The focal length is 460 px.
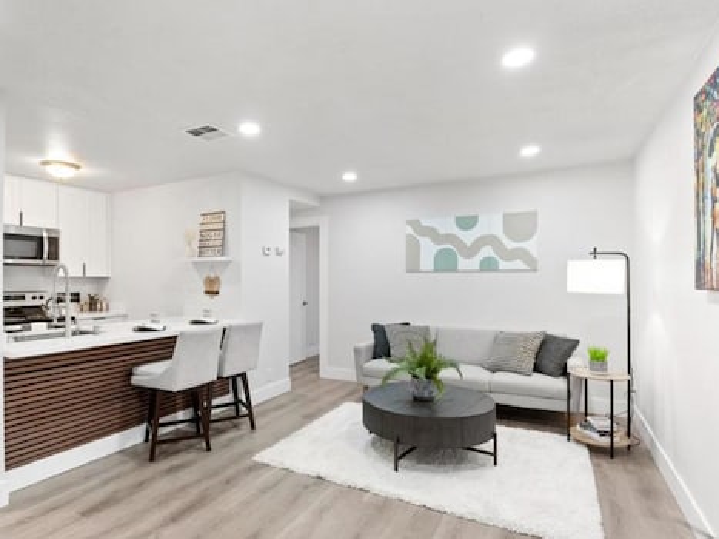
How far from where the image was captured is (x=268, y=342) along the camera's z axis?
5.07 meters

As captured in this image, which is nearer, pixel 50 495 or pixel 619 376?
pixel 50 495

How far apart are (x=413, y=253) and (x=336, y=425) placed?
244 cm

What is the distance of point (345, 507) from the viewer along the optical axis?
9.04 ft

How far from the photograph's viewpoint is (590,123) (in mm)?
3686

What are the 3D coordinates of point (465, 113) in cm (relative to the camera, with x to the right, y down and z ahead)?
(71, -108, 331)

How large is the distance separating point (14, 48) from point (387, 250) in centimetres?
437

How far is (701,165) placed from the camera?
8.25 feet

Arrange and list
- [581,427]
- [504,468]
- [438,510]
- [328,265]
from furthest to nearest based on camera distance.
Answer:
1. [328,265]
2. [581,427]
3. [504,468]
4. [438,510]

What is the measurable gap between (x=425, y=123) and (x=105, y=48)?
7.16ft

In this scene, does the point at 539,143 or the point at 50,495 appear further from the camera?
the point at 539,143

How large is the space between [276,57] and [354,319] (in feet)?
13.5

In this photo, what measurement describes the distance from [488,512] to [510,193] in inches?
139

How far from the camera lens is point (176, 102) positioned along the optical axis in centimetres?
291

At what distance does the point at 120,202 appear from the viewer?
5567 mm

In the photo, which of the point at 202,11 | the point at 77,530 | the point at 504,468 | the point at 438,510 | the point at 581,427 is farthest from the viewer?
the point at 581,427

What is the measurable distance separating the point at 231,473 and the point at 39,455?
4.25 ft

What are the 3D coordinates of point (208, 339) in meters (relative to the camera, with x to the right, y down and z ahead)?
(-1.17, 0.54, 3.42)

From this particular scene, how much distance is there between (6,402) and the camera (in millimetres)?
2651

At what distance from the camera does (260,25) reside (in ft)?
6.87

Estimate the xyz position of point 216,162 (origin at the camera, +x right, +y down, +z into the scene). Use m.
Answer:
(-1.41, -1.04, 4.37)

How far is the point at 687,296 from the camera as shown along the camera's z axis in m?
2.86

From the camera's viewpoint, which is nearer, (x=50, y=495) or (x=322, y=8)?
(x=322, y=8)
